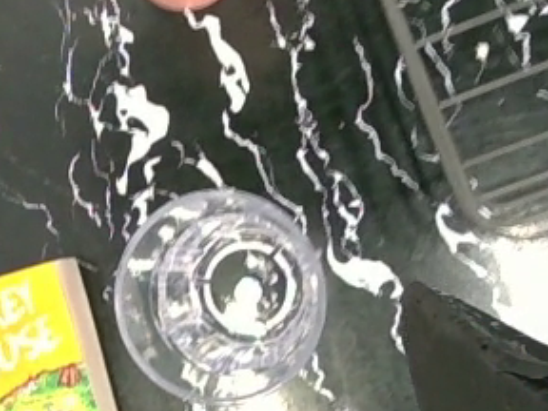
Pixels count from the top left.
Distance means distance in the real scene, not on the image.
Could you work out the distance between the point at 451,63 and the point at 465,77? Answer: 0.4 in
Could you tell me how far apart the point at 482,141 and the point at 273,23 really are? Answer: 4.7 in
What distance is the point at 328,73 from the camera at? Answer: 14.9 in
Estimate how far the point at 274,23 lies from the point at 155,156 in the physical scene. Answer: 3.6 in
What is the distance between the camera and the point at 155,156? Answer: 15.2 in
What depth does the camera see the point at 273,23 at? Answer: 15.1 in
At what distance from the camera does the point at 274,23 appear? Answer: 15.1 in
